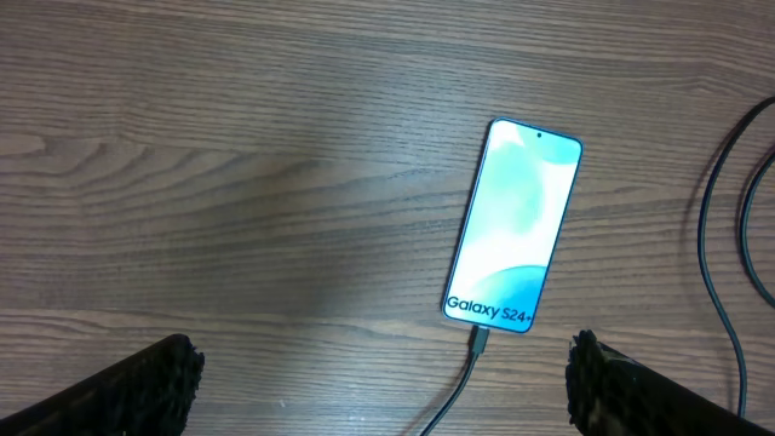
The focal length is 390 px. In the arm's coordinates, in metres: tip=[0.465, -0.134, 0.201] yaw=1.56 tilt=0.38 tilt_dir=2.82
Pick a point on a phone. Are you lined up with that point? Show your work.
Phone: at (530, 156)
Spot straight below the gripper: (354, 236)
Offset right in the picture ≈ 0.132 m
Offset up in the picture ≈ 0.063 m
Picture right, in the arm's axes = (cos(yaw), sin(yaw)) = (cos(1.56), sin(1.56)) = (0.011, 1.000)
Picture up, in the arm's axes = (-sin(yaw), cos(yaw)) = (-1.000, 0.011)
Move = offset right * picture right + offset up * picture up = 0.132 * (0.011, 1.000) + 0.063 * (-1.000, 0.011) = (-0.062, 0.133) m
Target = tip + move = (0.465, -0.134) + (-0.062, 0.133) = (0.403, -0.001) m
Length of the move = sqrt((-0.062)^2 + 0.133^2) = 0.147 m
Lined up (within 0.02 m)? 0.147 >= 0.02, so no
